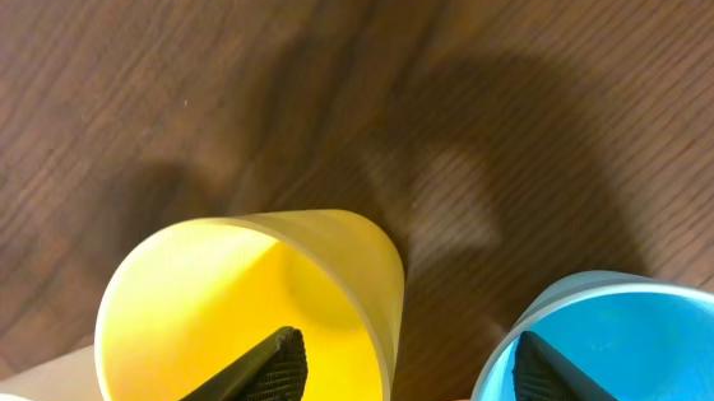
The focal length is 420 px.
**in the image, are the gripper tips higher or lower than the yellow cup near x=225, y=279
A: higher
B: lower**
B

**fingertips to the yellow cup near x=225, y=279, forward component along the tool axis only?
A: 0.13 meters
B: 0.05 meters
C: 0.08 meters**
B

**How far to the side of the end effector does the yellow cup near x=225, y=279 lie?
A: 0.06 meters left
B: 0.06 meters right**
A

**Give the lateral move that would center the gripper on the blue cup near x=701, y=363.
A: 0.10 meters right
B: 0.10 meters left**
A

